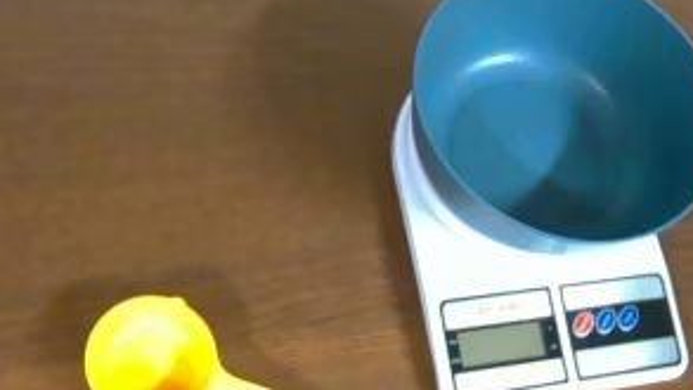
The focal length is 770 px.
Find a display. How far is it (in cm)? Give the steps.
Pixel: (507, 343)
Opposite edges: (458, 350), (543, 338)
Size in pixels = √((543 − 458)² + (350 − 338)²) = 86 px
Real size ≈ 5.0 cm
Distance from the camera = focal length × real size / size in pixels = 770 × 5.0 / 86 = 44.8 cm
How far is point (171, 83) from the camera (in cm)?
48.3
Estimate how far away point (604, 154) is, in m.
0.469
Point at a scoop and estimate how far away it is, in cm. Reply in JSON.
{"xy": [154, 369], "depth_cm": 40.8}
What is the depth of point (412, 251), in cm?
44.7
